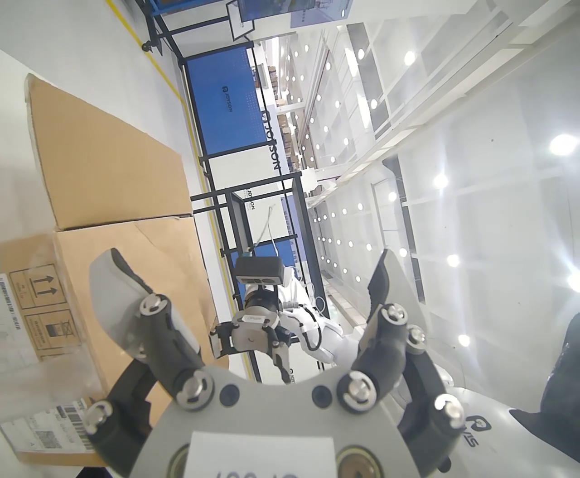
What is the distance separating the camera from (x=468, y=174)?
3.88m

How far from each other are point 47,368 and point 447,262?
5.58 m

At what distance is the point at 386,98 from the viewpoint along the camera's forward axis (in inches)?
171.14

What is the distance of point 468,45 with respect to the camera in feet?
9.81

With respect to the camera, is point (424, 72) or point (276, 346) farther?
point (424, 72)

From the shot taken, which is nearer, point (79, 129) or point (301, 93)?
point (79, 129)

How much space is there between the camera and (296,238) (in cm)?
323.0

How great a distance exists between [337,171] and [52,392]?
6069 millimetres

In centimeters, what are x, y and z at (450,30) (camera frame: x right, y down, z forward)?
(278.0, -342.1, 307.2)

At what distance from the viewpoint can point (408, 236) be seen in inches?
198.18

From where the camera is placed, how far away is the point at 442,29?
124.20 inches

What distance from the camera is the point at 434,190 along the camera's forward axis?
4362 millimetres

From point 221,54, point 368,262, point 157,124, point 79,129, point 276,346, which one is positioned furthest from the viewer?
point 368,262

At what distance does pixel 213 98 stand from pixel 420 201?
449.9 cm

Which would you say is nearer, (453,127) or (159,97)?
(159,97)

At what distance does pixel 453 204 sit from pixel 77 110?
535.4cm

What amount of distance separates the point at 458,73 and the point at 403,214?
2.78 meters

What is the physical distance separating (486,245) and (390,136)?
2.78 metres

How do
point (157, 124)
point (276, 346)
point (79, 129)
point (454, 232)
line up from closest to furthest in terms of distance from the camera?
point (79, 129)
point (276, 346)
point (157, 124)
point (454, 232)

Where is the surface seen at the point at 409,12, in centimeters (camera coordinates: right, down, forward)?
(190.6, -332.3, 278.9)

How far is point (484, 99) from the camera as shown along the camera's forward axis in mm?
3448

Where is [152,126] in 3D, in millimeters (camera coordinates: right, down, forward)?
(-1191, -1118, 2010)

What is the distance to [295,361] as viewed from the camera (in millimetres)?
3327
